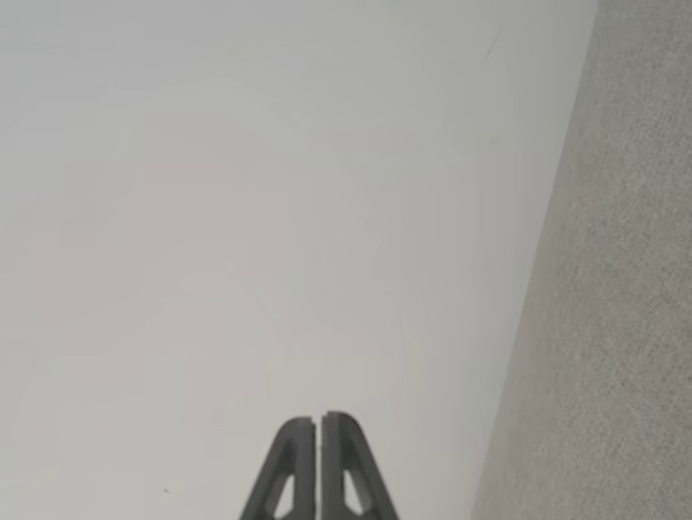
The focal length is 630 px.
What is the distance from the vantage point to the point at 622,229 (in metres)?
0.300

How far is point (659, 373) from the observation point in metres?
0.252

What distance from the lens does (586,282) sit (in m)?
0.333

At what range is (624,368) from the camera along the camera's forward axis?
0.920 feet

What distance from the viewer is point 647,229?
27.4cm

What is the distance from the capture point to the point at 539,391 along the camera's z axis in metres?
0.394

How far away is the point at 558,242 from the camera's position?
15.28 inches

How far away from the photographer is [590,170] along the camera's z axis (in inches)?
13.83
